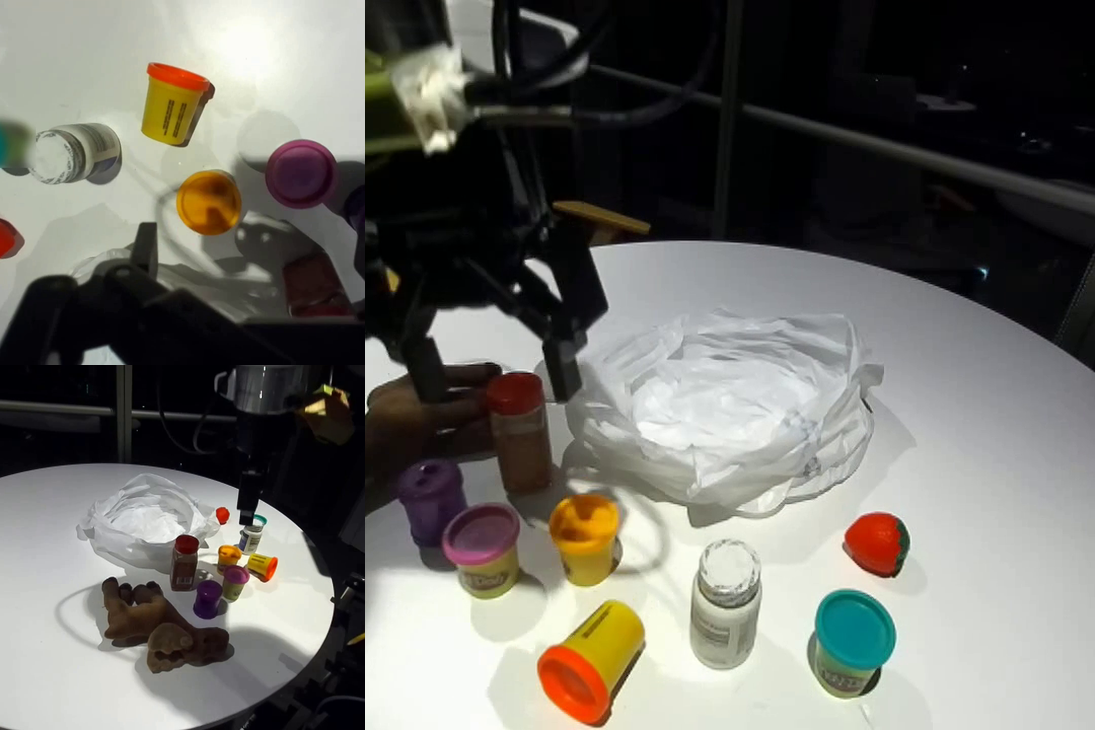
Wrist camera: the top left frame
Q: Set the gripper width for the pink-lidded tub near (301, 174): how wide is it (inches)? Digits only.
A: 2.1
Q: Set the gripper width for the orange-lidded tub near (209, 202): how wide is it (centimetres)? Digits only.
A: 5.1
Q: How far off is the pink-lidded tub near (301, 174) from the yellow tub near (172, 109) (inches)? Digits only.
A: 4.4
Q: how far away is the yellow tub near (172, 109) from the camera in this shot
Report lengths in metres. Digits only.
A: 0.292
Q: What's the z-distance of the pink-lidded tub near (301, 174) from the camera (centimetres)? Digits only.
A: 28.0
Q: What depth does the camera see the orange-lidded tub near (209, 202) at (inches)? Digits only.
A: 11.4
